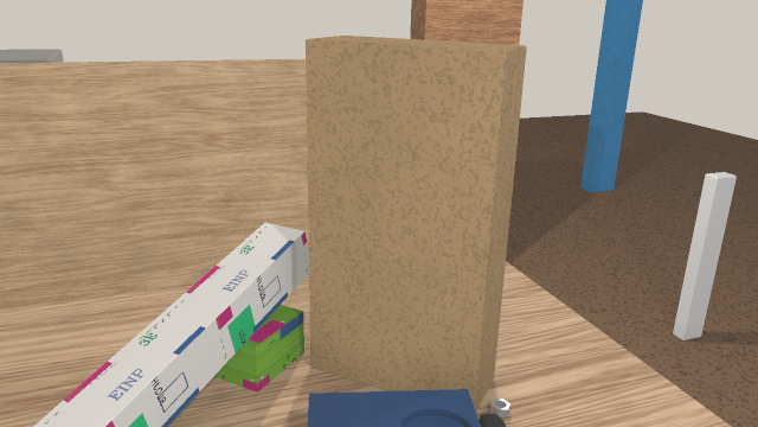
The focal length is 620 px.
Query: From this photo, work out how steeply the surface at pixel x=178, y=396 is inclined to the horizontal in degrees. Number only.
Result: 90
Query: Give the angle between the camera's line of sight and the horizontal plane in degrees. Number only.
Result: 19
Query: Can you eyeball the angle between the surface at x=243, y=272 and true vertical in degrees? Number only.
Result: 76
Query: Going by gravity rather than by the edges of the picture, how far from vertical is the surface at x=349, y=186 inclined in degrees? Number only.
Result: 0
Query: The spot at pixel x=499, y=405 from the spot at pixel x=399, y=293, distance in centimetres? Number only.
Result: 11.2
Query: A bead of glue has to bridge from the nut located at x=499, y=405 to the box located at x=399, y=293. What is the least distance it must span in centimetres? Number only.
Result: 0.9
